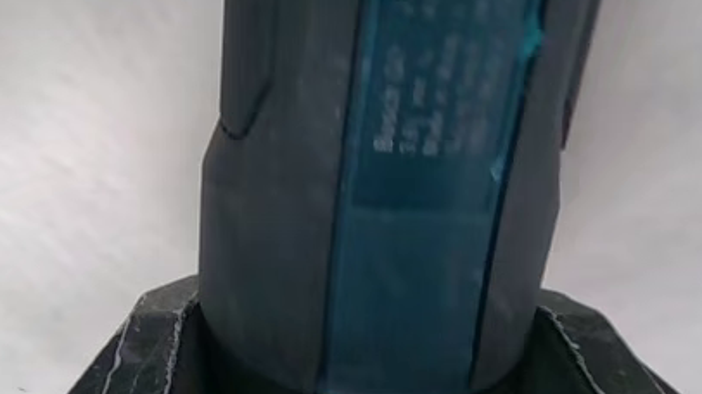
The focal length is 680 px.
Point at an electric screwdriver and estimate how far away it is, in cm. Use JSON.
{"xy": [400, 71], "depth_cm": 5.5}
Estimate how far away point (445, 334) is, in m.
0.065
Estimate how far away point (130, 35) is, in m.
0.089
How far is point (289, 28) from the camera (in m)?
0.057
